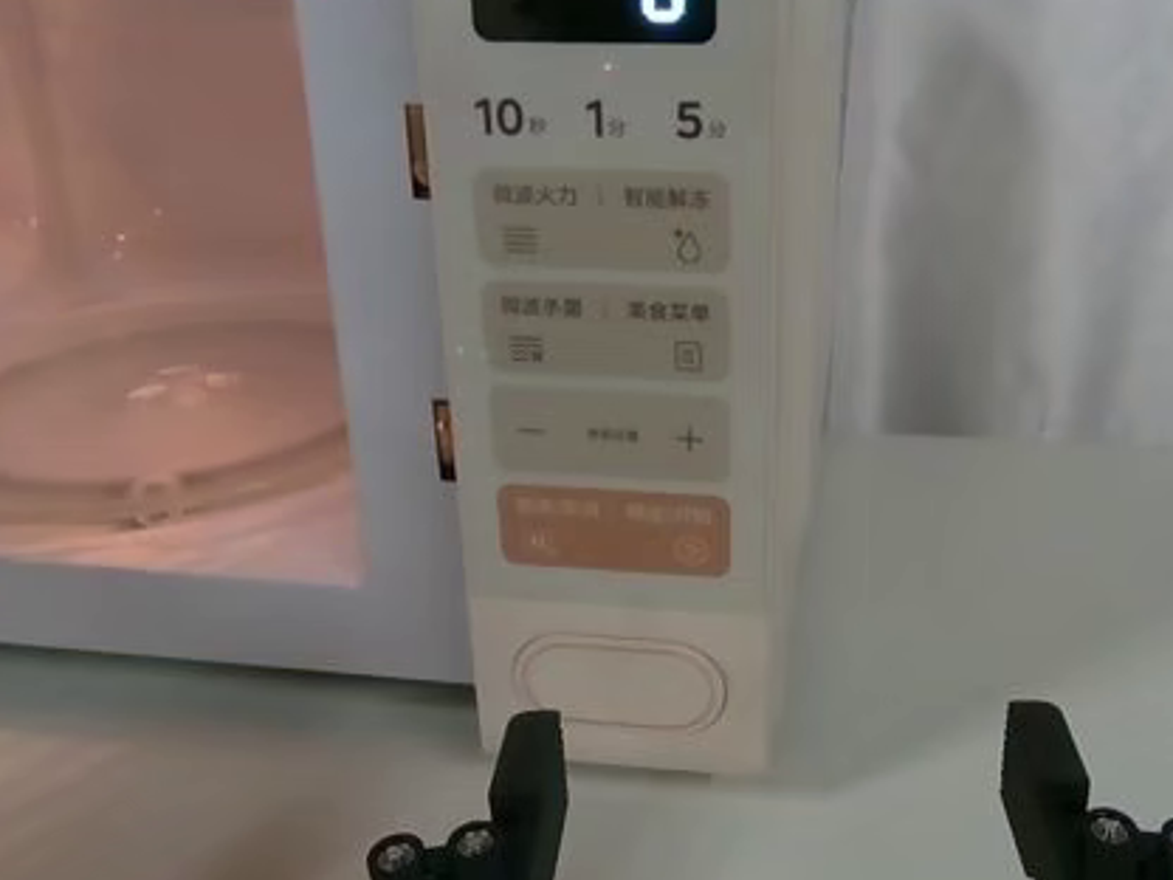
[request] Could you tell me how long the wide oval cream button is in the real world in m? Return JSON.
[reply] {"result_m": 0.057}
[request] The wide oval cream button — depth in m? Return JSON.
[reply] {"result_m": 0.296}
